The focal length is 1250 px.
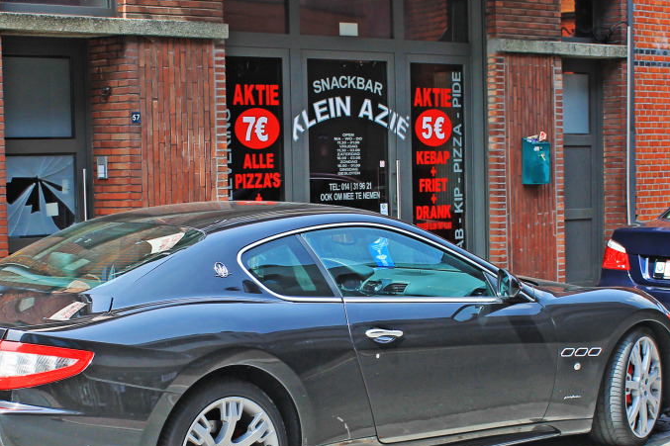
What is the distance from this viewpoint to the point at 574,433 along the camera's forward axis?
23.9ft

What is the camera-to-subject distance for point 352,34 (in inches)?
493

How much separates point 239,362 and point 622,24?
1054cm

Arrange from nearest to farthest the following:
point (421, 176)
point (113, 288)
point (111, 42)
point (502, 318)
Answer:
point (113, 288) < point (502, 318) < point (111, 42) < point (421, 176)

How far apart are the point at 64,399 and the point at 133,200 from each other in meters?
5.53

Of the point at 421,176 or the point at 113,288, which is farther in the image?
the point at 421,176

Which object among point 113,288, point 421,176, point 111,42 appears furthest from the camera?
point 421,176

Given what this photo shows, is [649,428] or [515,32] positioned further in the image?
[515,32]

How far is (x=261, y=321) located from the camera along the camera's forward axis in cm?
566

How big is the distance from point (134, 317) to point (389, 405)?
4.88 feet

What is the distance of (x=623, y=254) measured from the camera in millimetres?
10002

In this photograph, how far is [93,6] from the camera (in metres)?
10.5

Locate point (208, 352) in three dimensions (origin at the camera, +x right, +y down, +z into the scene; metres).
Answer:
(-0.55, 0.56, 5.39)

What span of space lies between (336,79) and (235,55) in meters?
1.23

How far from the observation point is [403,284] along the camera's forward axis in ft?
21.2

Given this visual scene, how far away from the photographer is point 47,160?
1050cm

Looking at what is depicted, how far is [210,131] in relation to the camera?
11.0 meters

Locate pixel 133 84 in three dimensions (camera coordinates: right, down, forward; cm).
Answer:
(-169, -116, 1043)

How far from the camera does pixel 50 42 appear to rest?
10441 mm

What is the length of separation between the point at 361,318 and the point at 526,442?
77.3 inches

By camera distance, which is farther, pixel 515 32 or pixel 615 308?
pixel 515 32

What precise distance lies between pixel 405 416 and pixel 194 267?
1.36 metres

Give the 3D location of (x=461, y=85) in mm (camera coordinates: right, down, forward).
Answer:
(1345, -1462, 13579)
